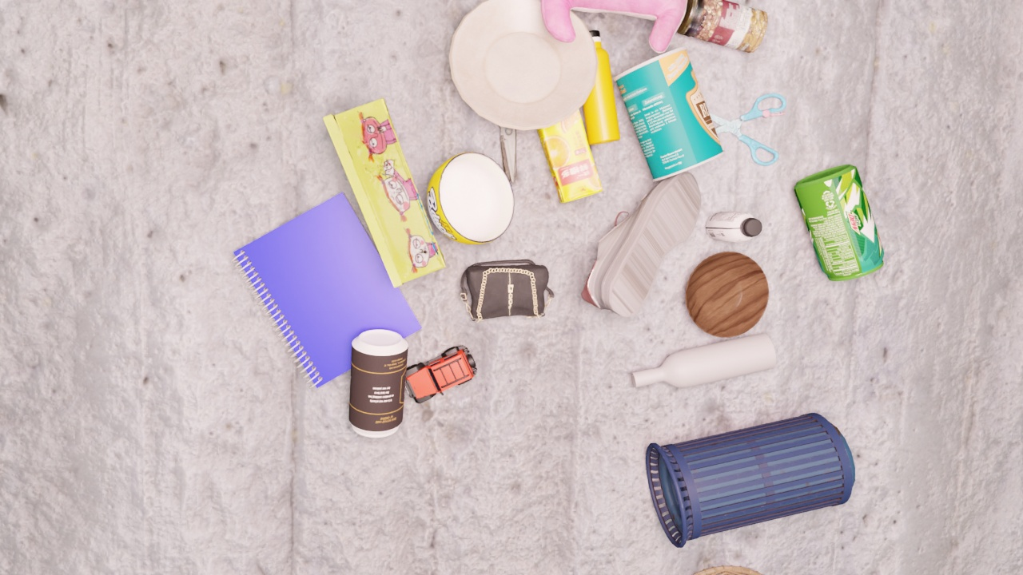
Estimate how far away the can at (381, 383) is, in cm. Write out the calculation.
Opposite edges: (380, 328), (375, 438)
Real span ≈ 14.3 cm
Span in the image = √((380 − 375)² + (438 − 328)²) = 110 px
Focal length ≈ 730 px
Depth = focal length × real span ÷ span in the image = 730 × 14.3 ÷ 110 = 94.9 cm
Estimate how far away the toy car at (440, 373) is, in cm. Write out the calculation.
Opposite edges: (406, 388), (472, 358)
Real span ≈ 9.8 cm
Span in the image = √((472 − 406)² + (388 − 358)²) = 72 px
Depth = focal length × real span ÷ span in the image = 730 × 9.8 ÷ 72 = 99.4 cm
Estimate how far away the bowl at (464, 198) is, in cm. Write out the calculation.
Opposite edges: (470, 152), (470, 244)
Real span ≈ 12.0 cm
Span in the image = 244 − 152 = 92 px
Depth = focal length × real span ÷ span in the image = 730 × 12.0 ÷ 92 = 95.2 cm
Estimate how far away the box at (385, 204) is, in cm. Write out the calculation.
Opposite edges: (353, 109), (419, 277)
Real span ≈ 22.8 cm
Span in the image = √((419 − 353)² + (277 − 109)²) = 180 px
Depth = focal length × real span ÷ span in the image = 730 × 22.8 ÷ 180 = 92.5 cm
